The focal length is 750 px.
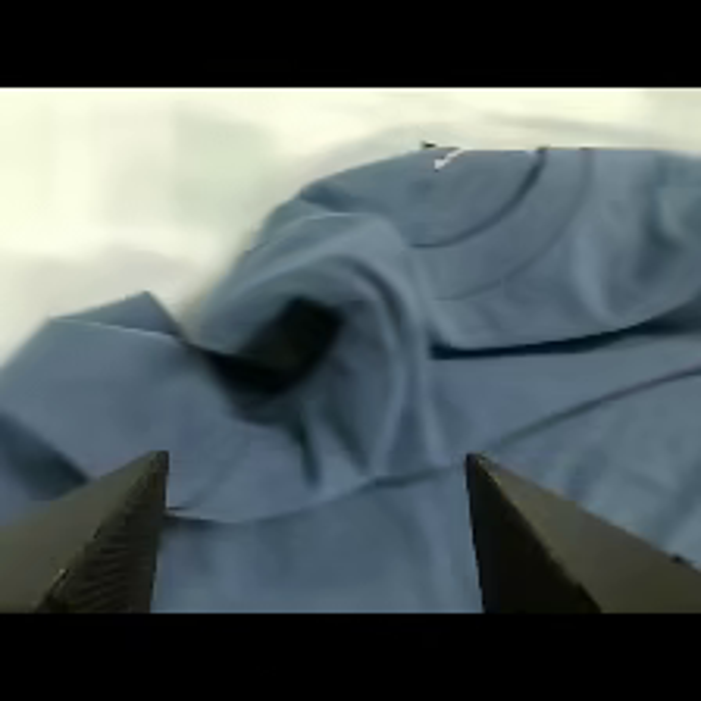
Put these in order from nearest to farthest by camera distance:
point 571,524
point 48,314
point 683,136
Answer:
point 571,524 < point 48,314 < point 683,136

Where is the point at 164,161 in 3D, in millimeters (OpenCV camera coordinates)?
(-56, -70, 262)

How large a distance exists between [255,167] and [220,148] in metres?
0.014

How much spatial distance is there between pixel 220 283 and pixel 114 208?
4.5cm

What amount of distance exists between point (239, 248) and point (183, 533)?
4.13 inches

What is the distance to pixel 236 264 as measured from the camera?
275 mm

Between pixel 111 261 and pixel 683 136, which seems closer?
pixel 111 261

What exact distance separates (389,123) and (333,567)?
17.7 centimetres

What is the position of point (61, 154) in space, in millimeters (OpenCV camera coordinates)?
(-87, -68, 247)

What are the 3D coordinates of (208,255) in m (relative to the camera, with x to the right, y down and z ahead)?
(-0.043, -0.039, 0.272)

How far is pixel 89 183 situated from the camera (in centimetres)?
25.2

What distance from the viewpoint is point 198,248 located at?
0.885 ft

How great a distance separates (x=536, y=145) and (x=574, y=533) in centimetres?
27.7

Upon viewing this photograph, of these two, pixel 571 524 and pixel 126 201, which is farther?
pixel 126 201

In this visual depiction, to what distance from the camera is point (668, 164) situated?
350 millimetres

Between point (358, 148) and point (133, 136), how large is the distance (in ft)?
0.285

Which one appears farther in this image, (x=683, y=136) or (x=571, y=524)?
(x=683, y=136)

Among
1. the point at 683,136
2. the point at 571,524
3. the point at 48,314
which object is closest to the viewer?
the point at 571,524

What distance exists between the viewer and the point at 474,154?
1.024 feet

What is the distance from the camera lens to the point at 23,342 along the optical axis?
0.252 meters

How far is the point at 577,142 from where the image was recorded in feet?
1.118

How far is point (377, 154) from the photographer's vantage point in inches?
11.69

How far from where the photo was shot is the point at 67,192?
24.9 centimetres
